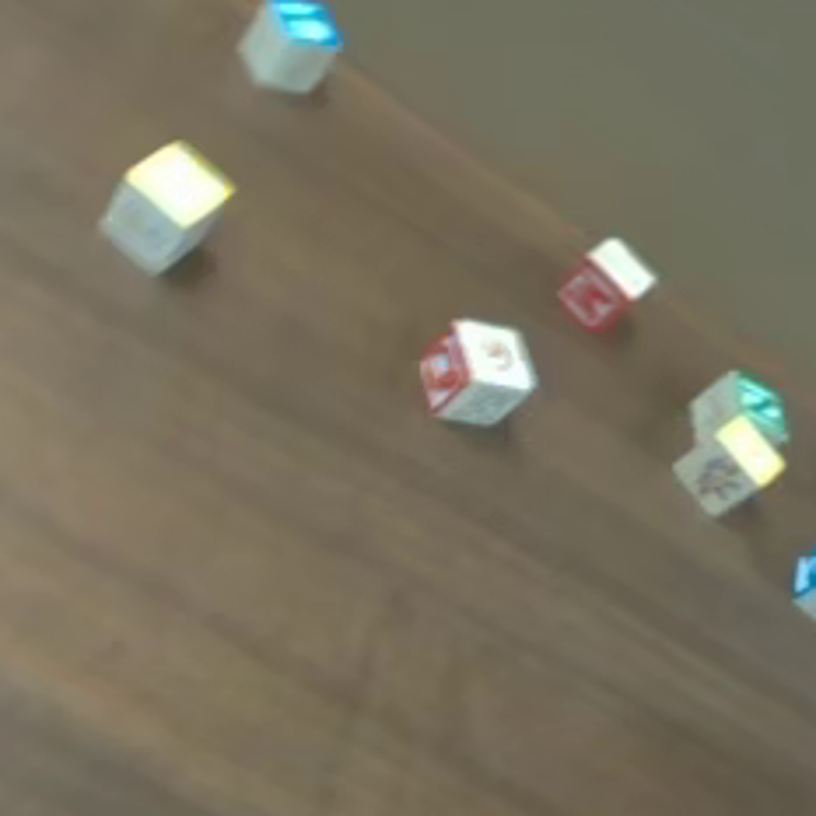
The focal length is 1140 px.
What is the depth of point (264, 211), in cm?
48.1
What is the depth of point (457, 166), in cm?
58.5
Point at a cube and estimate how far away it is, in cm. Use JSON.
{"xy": [169, 201], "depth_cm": 41.1}
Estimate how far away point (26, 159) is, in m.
0.430
